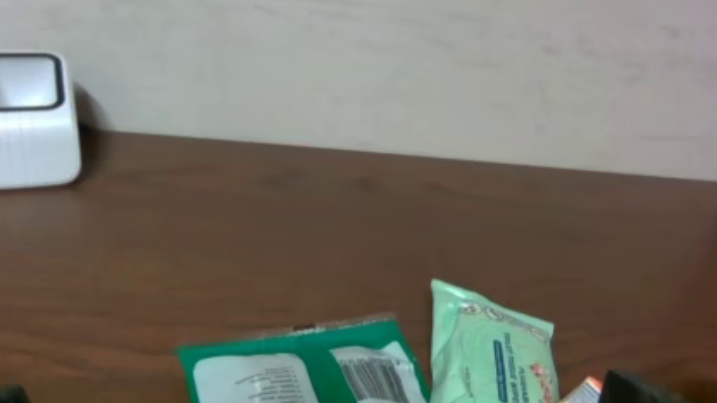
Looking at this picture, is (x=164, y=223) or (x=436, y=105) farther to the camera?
(x=436, y=105)

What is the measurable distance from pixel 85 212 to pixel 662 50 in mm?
595

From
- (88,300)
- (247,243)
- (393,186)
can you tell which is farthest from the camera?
(393,186)

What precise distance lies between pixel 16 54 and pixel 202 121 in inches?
7.42

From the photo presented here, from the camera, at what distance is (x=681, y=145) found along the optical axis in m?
0.678

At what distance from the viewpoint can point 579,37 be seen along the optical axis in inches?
23.83

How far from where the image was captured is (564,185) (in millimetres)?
638

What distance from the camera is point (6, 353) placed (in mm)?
299

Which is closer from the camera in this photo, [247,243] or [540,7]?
[247,243]

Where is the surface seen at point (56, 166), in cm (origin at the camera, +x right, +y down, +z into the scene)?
(-26.0, -3.1, 45.7)

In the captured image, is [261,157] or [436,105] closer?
[261,157]

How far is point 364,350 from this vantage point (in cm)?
32.3

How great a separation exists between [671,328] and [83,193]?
48.0 centimetres

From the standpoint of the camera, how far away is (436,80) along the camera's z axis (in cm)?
60.9

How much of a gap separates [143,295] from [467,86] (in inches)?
16.03

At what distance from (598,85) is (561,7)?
0.099 m

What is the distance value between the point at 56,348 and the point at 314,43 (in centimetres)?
38.7

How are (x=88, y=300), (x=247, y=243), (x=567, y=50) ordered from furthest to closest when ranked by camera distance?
(x=567, y=50) > (x=247, y=243) > (x=88, y=300)

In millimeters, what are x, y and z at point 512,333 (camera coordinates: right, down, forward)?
(89, 77, 334)

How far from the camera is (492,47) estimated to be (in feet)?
1.965

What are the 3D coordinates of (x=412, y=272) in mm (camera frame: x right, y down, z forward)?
(41, 56, 439)

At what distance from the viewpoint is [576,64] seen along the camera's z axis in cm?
61.9

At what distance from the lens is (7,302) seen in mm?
335
